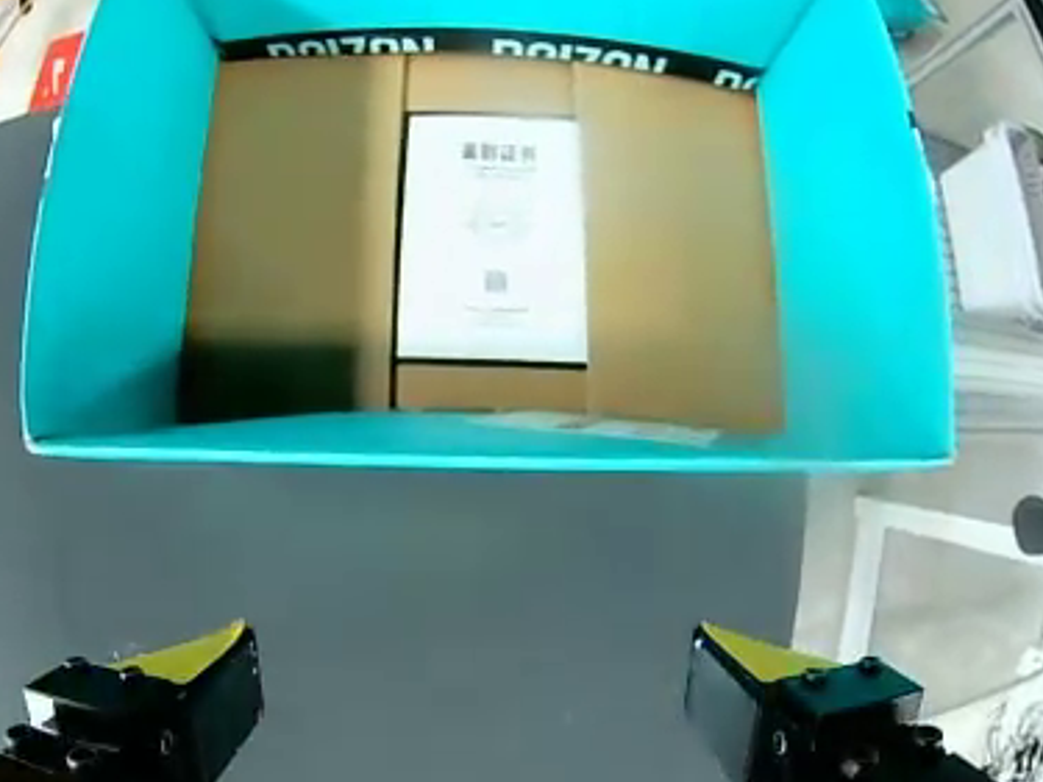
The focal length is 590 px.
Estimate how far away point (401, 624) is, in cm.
35.3
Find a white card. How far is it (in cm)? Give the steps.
Location: (493, 240)
Edge pixels: (399, 240), (585, 240)
Size in the image = 585 - 399 = 186 px
Real size ≈ 11.5 cm
Depth = focal length × real size / size in the image = 590 × 11.5 / 186 = 36.5 cm
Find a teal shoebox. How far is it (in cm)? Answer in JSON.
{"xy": [112, 193], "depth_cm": 24.0}
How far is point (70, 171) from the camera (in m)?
0.203
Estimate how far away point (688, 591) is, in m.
0.355
